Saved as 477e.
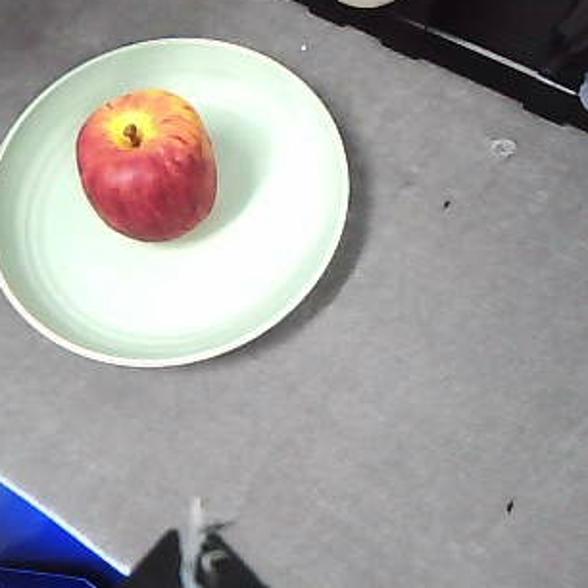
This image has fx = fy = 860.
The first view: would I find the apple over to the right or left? left
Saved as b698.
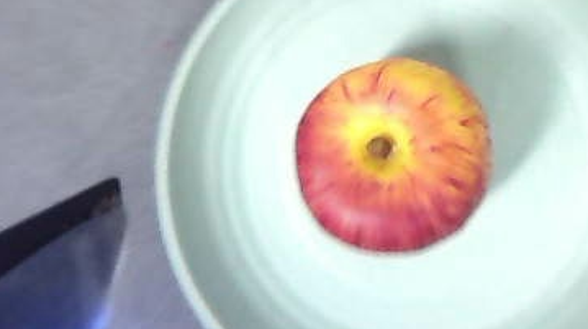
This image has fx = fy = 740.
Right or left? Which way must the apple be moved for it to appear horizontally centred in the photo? left
